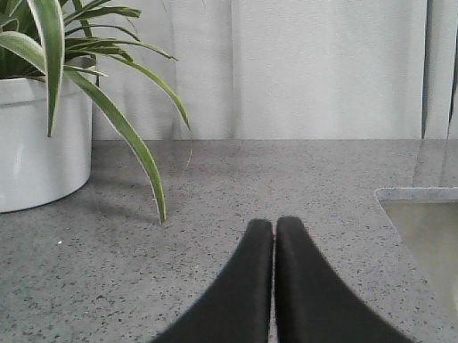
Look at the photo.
<question>How far left or right should I steer the arm to line up with the long-leaved green plant at (107, 40) (cm)?</question>
<answer>Left 17.2 cm</answer>
